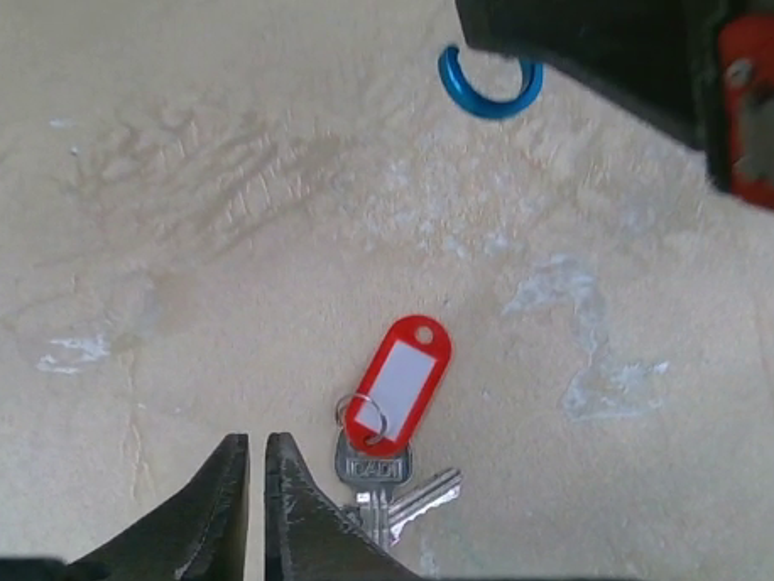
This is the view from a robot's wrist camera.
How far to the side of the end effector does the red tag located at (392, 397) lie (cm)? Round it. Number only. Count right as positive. +4
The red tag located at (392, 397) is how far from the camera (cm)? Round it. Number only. 21
